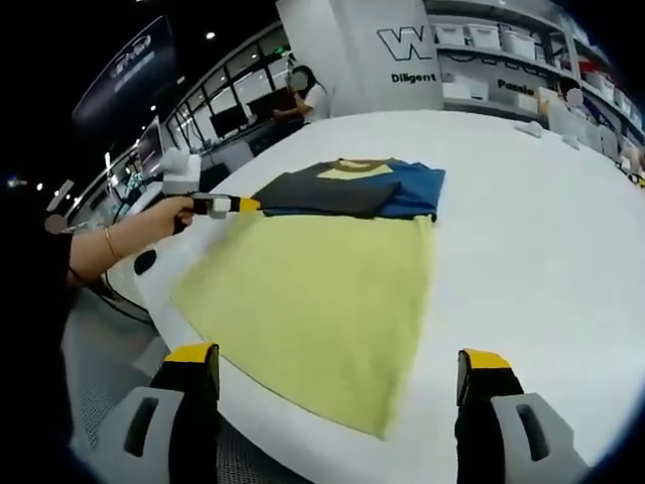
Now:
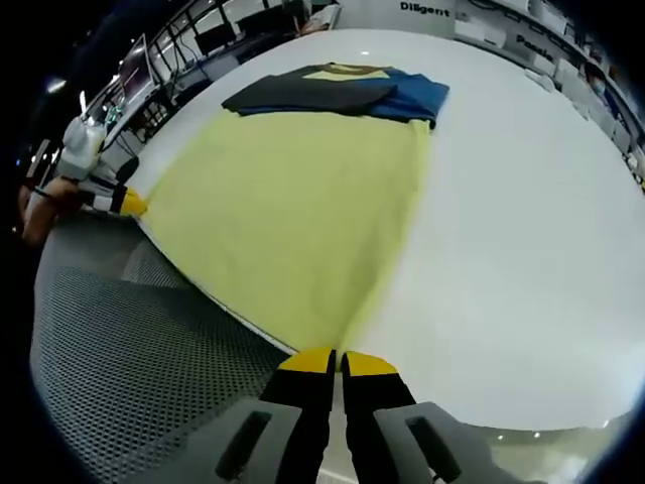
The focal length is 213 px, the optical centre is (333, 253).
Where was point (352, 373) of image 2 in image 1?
on the gripper
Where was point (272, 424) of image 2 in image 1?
on the gripper
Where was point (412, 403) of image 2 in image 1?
on the gripper
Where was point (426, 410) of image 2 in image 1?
on the gripper
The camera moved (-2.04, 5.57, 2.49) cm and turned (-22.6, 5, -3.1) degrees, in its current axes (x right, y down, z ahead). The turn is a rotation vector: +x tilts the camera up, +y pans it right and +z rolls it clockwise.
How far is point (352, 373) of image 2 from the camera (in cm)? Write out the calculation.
Same point in image 1: it moves with the camera, so can't triangulate
Depth by eye ~ 8.3 cm
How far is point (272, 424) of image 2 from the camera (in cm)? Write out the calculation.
Same point in image 1: it moves with the camera, so can't triangulate
Depth by eye ~ 4.8 cm
